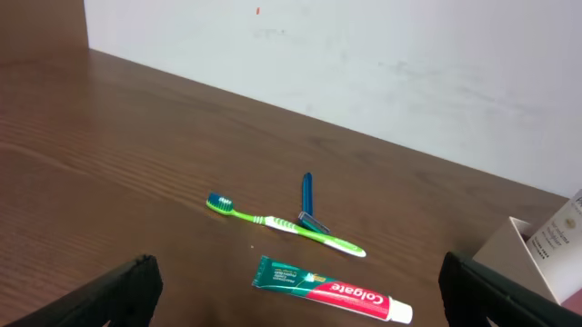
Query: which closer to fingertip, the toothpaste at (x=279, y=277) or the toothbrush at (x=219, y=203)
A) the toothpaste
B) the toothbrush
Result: A)
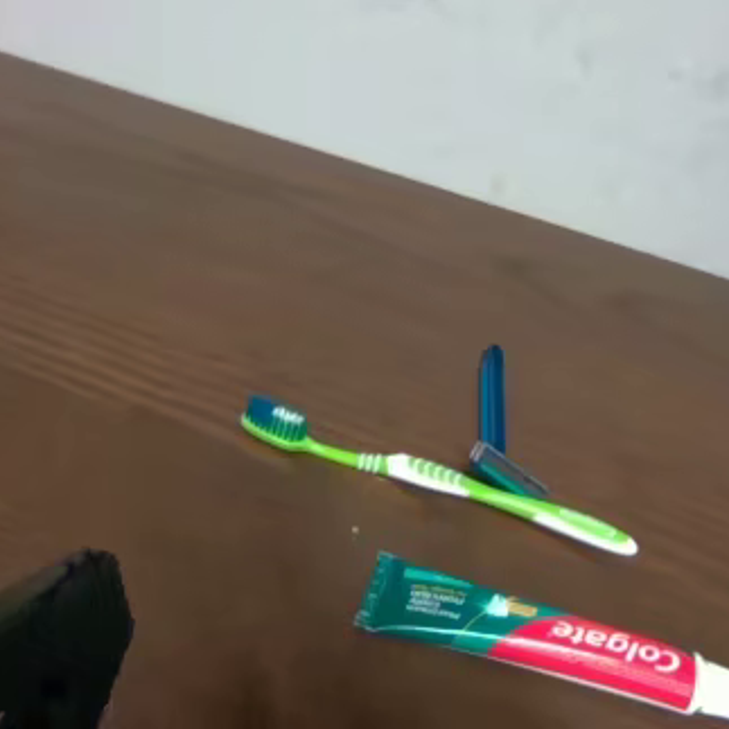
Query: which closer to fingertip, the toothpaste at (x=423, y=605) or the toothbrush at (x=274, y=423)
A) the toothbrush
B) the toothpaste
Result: B)
